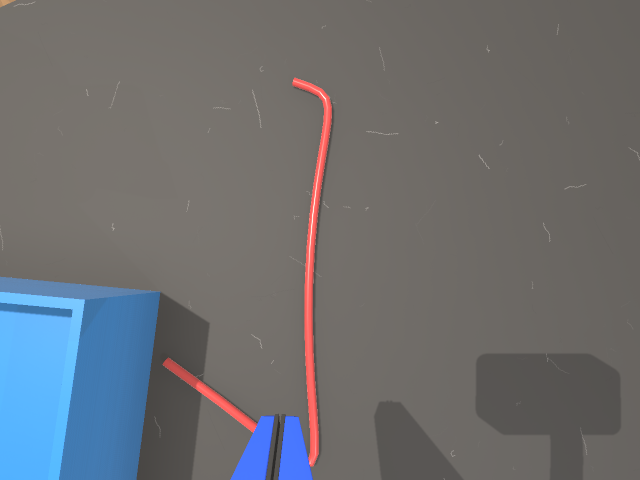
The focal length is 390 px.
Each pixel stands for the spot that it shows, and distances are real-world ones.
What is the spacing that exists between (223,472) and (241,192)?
17.0cm

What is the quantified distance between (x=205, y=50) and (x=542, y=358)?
0.951ft

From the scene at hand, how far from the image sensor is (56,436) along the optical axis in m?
0.159

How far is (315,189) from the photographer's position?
243 mm

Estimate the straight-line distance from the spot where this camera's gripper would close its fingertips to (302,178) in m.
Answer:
0.157

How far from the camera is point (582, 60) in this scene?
0.256m

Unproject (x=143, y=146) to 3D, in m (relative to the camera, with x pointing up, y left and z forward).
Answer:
(0.060, 0.113, 0.250)

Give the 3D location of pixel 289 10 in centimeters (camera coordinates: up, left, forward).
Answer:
(15.2, 2.0, 25.9)

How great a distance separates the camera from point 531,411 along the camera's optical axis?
236 millimetres

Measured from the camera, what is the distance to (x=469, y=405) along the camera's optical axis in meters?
0.236

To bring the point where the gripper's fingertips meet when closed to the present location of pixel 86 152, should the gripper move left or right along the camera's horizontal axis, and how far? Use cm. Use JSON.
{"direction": "left", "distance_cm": 13.7}

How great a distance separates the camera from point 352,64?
0.838 ft

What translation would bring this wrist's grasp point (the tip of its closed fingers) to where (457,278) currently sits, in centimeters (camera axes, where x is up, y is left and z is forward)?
(3.6, -9.8, 11.7)

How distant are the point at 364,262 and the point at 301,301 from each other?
4.6 centimetres

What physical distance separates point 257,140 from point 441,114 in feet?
0.395

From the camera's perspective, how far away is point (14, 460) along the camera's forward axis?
0.755 ft

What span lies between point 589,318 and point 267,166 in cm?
22.2

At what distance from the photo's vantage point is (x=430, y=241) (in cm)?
24.5

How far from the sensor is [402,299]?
24.2 centimetres

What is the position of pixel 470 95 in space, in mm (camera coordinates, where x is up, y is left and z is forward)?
(94, -98, 254)

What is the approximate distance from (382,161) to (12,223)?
0.237 meters
